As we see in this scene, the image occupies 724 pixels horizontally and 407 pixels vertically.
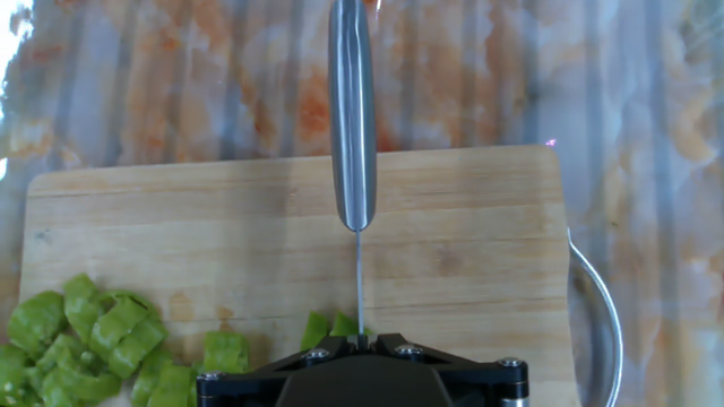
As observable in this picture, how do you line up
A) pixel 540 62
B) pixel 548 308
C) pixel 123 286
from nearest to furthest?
pixel 548 308 < pixel 123 286 < pixel 540 62

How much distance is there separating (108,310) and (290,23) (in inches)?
8.80

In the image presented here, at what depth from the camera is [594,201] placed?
321mm

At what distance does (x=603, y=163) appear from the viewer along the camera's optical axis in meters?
0.33

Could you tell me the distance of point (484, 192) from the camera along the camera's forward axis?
0.31 m

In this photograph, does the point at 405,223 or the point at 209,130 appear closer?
the point at 405,223

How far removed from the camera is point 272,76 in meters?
0.35

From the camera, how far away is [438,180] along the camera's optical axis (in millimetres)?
313

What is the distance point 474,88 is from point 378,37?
0.247 ft

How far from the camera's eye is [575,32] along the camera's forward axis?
0.34 metres

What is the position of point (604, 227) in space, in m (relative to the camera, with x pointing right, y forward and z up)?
(0.147, 0.317, -0.010)

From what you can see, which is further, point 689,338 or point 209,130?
point 209,130

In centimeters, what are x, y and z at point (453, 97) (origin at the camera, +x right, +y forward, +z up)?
(5.8, 34.2, 7.6)

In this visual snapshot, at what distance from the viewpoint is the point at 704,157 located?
1.049 ft

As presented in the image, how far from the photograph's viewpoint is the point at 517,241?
11.93 inches

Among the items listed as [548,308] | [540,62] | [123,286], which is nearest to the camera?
[548,308]

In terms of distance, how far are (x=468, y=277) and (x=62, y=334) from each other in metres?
0.24

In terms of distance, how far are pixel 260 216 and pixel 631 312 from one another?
0.23 m

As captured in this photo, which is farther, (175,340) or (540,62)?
(540,62)

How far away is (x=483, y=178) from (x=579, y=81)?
9.7 cm

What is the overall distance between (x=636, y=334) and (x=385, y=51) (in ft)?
0.78

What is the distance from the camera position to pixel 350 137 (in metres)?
0.17

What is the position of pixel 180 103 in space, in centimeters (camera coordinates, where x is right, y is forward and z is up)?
(-12.9, 35.6, 7.5)
